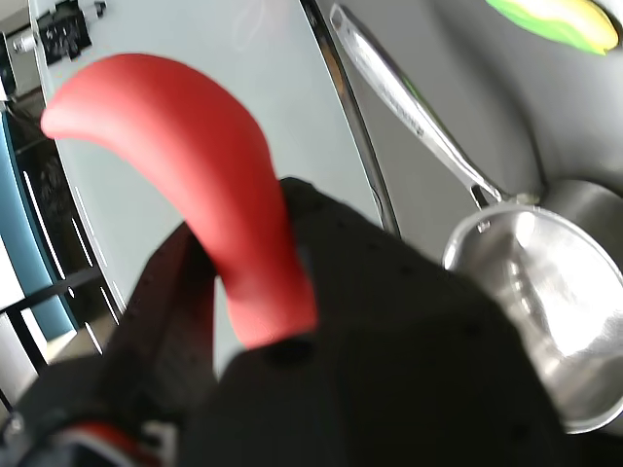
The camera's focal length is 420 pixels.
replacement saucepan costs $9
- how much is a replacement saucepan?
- $9
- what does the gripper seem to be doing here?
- Holding a curved red object
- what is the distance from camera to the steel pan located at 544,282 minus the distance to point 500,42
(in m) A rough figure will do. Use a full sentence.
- Relative to the camera, the steel pan located at 544,282 is deeper than point 500,42 by 0.07 metres.
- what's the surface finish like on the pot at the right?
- It's smooth, shiny bare metal with bright reflections.
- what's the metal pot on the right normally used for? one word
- Cooking
